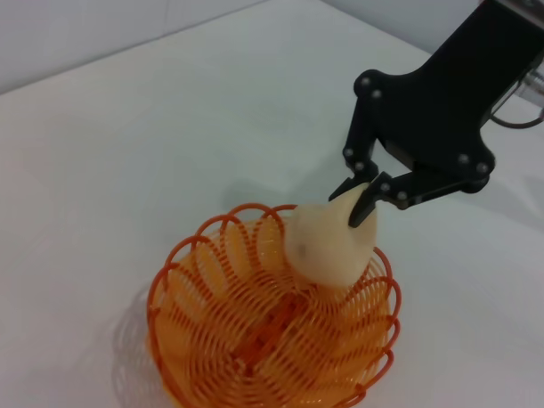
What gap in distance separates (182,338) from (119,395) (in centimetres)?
4.4

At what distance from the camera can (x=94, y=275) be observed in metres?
0.349

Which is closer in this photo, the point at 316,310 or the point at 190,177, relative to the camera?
the point at 316,310

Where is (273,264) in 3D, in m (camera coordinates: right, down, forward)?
(0.001, 0.042, 0.374)

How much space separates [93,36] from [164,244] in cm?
25.0

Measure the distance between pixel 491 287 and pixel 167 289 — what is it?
292 mm

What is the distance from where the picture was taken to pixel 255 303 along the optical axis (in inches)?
14.03

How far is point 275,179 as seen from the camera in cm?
49.0

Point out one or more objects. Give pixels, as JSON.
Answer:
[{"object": "pastry", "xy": [329, 244]}]

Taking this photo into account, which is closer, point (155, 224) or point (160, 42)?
point (155, 224)

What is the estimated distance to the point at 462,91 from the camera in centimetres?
26.0

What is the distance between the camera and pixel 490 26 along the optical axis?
25.9 cm

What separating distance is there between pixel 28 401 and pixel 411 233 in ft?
1.105

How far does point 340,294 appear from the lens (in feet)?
1.220

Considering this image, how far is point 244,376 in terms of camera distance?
317 mm

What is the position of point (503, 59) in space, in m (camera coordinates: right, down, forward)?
(0.108, -0.068, 0.257)

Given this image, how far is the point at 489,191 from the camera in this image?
1.948 ft

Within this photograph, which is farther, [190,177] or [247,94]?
[247,94]
